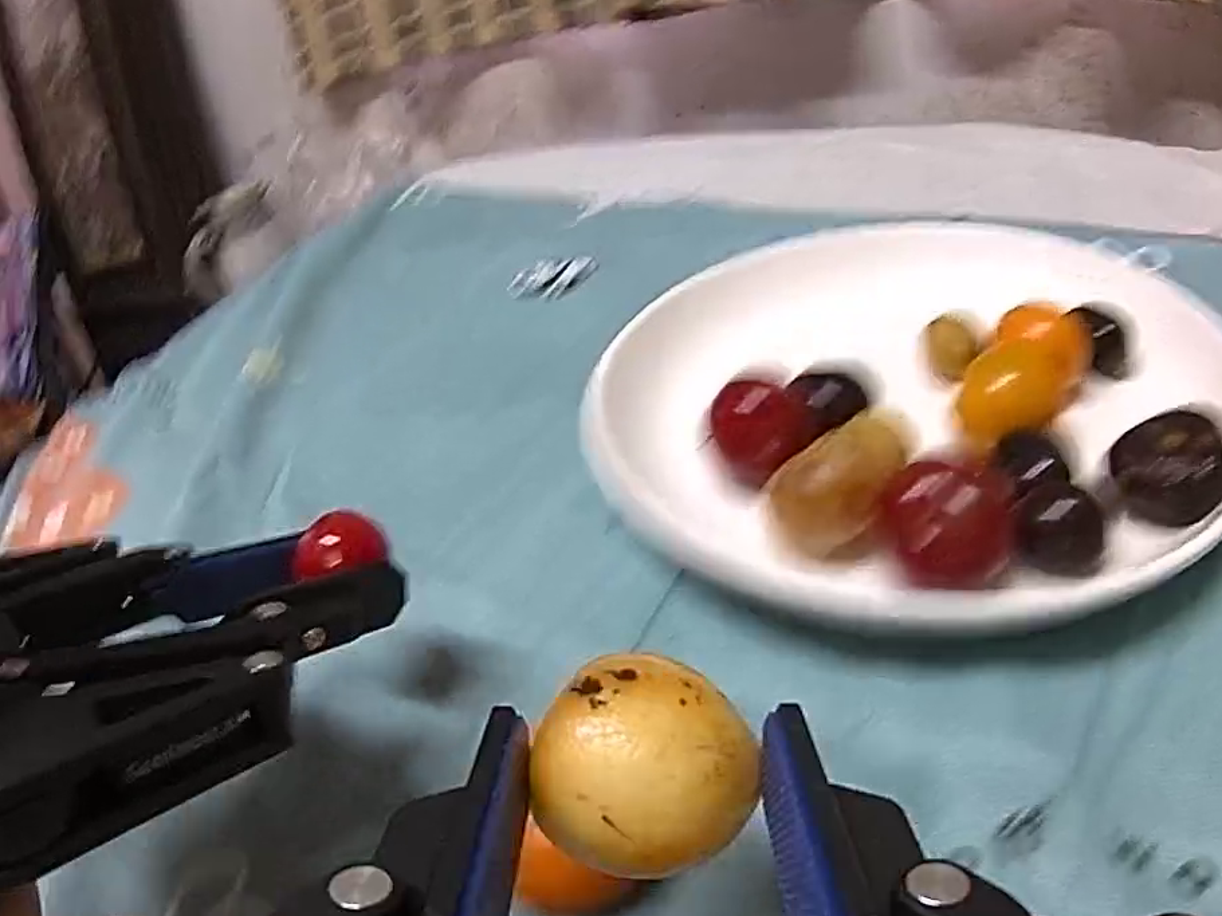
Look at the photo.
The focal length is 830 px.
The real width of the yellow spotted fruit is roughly 3.5 cm.
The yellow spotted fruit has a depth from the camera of 11.2 cm.
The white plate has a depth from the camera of 33.9 cm.
